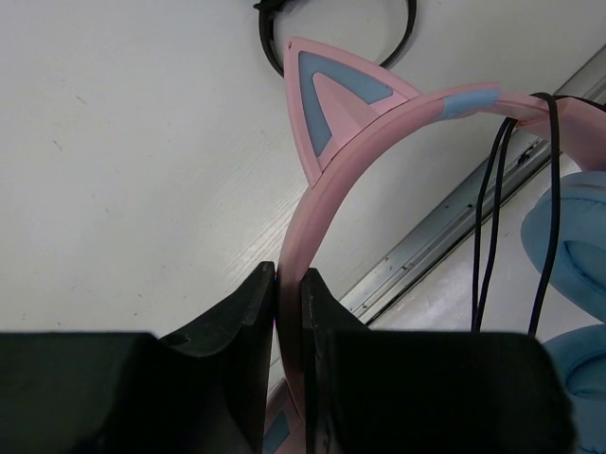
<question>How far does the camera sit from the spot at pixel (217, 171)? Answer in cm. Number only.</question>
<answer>41.4</answer>
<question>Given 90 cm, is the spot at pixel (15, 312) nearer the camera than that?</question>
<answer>yes</answer>
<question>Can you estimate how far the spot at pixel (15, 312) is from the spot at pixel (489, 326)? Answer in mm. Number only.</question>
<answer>589</answer>
